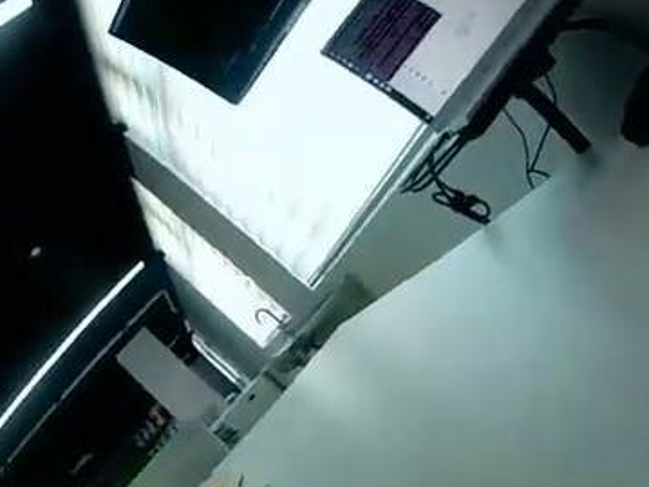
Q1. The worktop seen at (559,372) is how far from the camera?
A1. It's about 6.9 inches away.

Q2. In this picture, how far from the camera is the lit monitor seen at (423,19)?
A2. Roughly 22.0 inches.

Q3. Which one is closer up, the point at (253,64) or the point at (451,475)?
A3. The point at (451,475), it seems.

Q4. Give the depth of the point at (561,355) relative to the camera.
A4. Somewhere near 7.3 inches.

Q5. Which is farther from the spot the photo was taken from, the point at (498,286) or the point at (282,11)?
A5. It's the point at (282,11).

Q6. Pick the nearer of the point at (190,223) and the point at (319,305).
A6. It looks like the point at (319,305) is nearer.

